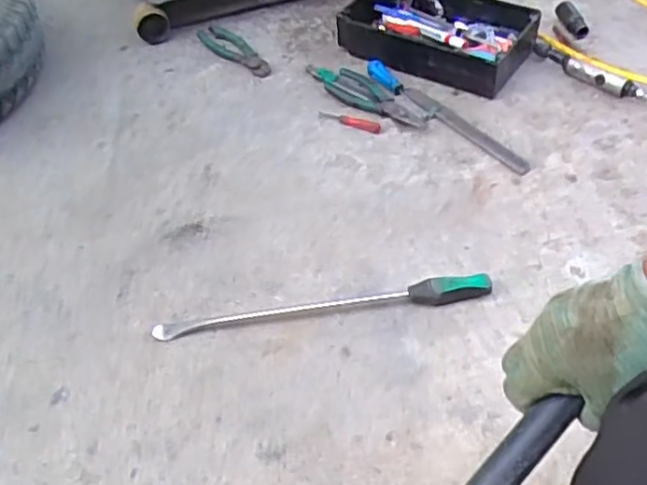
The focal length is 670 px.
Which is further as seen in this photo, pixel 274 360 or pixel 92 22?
pixel 92 22

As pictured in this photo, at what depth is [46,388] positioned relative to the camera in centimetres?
70.2

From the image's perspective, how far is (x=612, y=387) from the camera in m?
0.42

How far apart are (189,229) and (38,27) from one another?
0.46m

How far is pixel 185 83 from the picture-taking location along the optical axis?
41.80 inches

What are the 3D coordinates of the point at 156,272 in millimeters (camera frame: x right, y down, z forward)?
(-197, 36, 797)

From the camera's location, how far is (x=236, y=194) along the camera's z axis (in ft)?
2.92

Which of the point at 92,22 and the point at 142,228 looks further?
the point at 92,22

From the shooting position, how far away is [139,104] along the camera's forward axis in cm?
103.1

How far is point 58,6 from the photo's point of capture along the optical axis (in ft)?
3.73

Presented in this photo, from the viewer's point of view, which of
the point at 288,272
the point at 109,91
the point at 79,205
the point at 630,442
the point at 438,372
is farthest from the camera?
the point at 109,91

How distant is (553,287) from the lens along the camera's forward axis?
77.7 cm

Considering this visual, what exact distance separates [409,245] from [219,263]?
9.08 inches

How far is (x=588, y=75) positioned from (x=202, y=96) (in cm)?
59.7

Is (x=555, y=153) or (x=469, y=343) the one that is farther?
(x=555, y=153)

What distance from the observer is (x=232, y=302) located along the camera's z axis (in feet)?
2.53

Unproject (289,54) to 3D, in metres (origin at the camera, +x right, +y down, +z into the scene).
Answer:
(-0.055, -0.310, 1.111)

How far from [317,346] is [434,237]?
0.21 m

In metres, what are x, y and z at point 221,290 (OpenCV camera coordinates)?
(-0.118, 0.056, 0.784)

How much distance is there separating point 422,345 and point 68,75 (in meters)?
0.72

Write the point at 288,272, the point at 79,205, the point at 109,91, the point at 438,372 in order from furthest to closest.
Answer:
the point at 109,91, the point at 79,205, the point at 288,272, the point at 438,372

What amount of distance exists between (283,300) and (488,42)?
1.866 feet

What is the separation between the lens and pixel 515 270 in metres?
0.79
